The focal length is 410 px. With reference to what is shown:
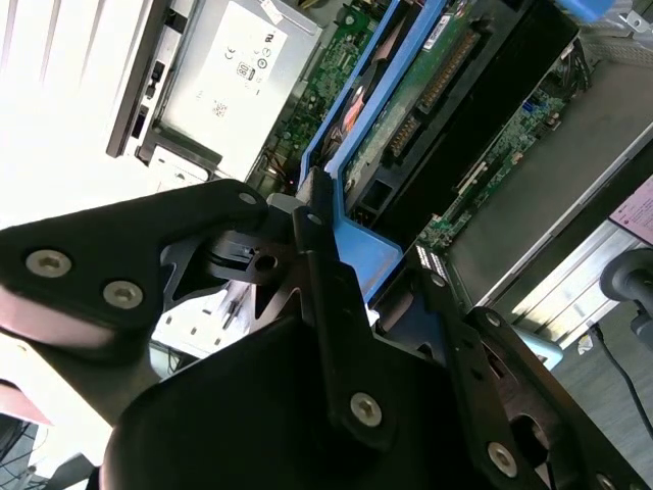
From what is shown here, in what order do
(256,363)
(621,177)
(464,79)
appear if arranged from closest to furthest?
(256,363) < (464,79) < (621,177)

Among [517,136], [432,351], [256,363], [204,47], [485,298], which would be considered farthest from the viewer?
[517,136]

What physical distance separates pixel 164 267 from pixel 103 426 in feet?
0.120

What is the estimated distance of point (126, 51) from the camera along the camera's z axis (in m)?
0.424

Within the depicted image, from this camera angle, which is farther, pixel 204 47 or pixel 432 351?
pixel 204 47

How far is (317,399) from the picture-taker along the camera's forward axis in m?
0.065

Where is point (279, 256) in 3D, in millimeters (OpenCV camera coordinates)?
(-12, 4, 108)

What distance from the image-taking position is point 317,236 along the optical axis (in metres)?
0.108

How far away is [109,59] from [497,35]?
1.451ft

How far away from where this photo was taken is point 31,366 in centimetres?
6.4

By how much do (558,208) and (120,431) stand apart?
14.08 inches

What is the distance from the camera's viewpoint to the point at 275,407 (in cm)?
6.5

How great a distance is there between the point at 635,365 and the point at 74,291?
2253mm

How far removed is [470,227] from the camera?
0.480 metres

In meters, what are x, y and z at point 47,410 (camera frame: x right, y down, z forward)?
(-0.046, 0.028, 0.066)

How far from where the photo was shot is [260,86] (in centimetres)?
28.9

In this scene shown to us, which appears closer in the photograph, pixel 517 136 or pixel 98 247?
pixel 98 247

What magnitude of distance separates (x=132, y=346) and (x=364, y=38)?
1.323ft

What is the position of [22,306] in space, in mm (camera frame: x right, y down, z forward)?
(-46, 10, 61)

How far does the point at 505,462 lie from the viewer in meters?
0.068

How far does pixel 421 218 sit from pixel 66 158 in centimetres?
49.7

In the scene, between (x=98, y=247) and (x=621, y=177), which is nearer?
(x=98, y=247)

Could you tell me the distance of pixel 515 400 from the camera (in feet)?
0.331
